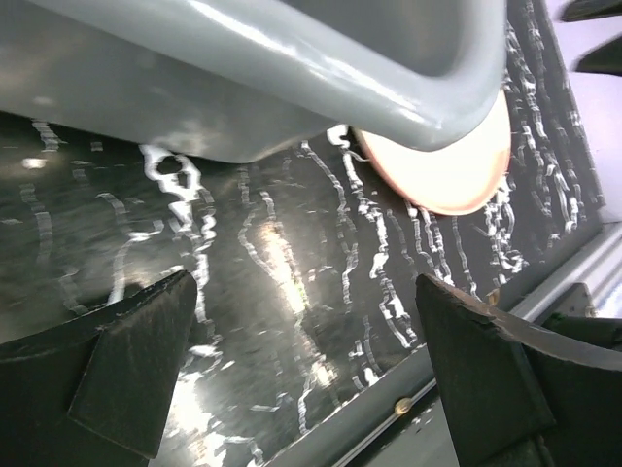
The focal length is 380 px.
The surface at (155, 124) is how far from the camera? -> ~16.6 centimetres
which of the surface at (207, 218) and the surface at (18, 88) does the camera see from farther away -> the surface at (207, 218)
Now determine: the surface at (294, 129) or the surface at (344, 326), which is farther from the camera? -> the surface at (344, 326)
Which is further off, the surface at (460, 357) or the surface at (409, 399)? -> the surface at (409, 399)
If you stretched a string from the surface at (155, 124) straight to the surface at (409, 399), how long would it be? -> ~25.9 centimetres
